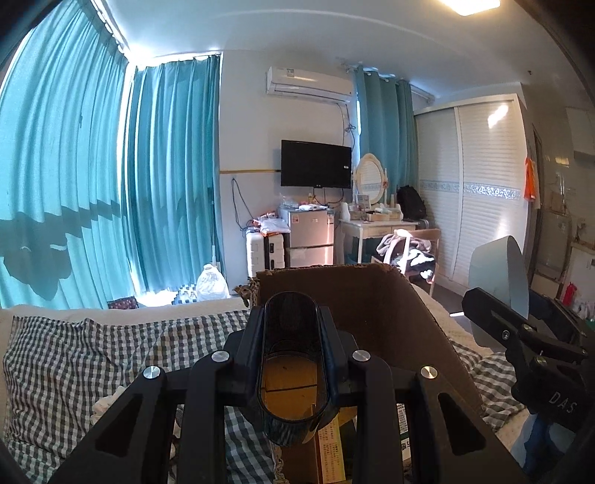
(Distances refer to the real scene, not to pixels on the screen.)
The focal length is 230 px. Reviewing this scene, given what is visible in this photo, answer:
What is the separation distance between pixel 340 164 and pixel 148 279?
2235 millimetres

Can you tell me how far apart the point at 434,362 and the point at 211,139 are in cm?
217.4

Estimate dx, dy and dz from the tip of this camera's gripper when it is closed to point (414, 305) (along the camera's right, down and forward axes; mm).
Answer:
(183, 37, 161)

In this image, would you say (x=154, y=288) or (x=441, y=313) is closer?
(x=441, y=313)

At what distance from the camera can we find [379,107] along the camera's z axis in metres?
2.038

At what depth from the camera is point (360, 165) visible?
216.7 centimetres

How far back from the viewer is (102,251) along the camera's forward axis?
1341 mm

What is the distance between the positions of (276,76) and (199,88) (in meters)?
0.738

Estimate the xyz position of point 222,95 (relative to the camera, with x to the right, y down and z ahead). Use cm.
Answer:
(-62.4, -149.5, 170.4)

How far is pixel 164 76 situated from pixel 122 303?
2.163m

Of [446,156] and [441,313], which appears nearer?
[441,313]

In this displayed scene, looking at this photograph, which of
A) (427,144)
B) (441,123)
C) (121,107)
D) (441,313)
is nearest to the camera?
(441,313)

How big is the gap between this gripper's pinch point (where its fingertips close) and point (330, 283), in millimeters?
200

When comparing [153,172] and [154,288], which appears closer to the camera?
[153,172]

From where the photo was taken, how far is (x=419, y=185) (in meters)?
2.429

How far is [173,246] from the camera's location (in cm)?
199.5

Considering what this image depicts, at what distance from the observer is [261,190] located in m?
2.046

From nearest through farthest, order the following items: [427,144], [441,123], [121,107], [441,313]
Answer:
[441,313] → [121,107] → [441,123] → [427,144]

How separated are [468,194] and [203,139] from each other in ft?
8.716

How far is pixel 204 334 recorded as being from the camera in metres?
0.414

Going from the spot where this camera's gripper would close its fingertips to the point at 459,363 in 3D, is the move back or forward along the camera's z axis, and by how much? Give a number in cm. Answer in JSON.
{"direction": "forward", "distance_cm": 6.4}

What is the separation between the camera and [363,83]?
192.7 cm

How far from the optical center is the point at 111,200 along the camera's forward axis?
1.463 m

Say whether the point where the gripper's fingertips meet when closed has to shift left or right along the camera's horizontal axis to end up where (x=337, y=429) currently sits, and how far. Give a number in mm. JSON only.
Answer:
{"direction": "right", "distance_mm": 55}

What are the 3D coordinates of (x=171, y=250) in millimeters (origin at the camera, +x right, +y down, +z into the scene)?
(-1121, -50, 2002)

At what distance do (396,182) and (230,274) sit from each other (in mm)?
2090

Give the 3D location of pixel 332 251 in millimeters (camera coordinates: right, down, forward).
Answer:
(382, -36, 1997)
